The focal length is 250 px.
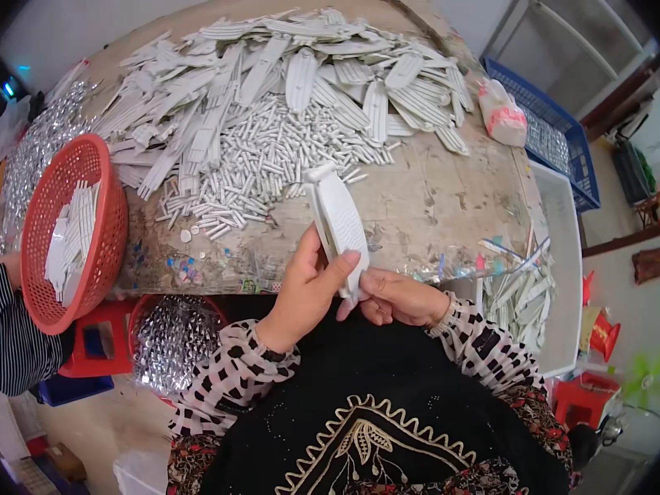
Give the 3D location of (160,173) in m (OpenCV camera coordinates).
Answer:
(-0.297, -0.131, 0.360)

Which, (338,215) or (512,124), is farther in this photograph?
(512,124)

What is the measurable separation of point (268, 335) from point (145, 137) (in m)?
0.393

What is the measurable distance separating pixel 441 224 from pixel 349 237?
22.7 cm

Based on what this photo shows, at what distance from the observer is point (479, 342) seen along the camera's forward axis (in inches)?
11.16

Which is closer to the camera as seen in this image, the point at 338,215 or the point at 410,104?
the point at 338,215

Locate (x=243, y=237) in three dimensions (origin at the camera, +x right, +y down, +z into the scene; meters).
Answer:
(-0.140, -0.017, 0.393)

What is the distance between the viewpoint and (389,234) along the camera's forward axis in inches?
15.66

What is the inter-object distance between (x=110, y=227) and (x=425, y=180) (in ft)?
1.800

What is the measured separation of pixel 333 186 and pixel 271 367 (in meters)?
0.200

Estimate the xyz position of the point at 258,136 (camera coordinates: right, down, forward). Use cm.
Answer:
(-12.1, -19.0, 39.1)

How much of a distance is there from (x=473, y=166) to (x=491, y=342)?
1.117 ft

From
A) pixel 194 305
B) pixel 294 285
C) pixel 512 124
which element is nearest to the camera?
pixel 294 285

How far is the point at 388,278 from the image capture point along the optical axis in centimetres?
32.1

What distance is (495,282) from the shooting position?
743 millimetres

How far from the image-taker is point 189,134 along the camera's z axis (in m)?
0.372

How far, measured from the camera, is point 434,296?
0.296 metres

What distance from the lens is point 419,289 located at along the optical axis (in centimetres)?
29.5

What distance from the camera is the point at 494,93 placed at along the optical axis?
41.4 centimetres

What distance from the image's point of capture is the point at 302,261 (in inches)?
9.88

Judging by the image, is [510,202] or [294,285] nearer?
[294,285]

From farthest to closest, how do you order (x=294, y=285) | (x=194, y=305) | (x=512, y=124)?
(x=194, y=305) > (x=512, y=124) > (x=294, y=285)

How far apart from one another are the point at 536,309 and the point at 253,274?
3.573 ft
